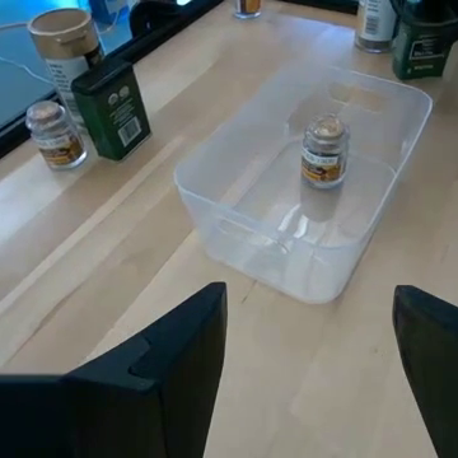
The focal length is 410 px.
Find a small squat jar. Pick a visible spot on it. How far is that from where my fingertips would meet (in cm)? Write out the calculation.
Where the fingertips would meet: at (301, 305), depth ≈ 11.0 cm
Small squat jar: at (54, 132), depth ≈ 39.1 cm
Ahead = object depth − fingertip depth = 39.1 − 11.0 = 28.1 cm
Right of the fingertips ≈ -21.0 cm
Down from the fingertips ≈ -11.5 cm
Straight-line distance = √(ahead² + right² + down²) = √(28.1² + (-21.0)² + (-11.5)²) = 36.9 cm
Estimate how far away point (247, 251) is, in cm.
30.5
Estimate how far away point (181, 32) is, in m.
0.61
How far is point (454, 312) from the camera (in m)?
0.09
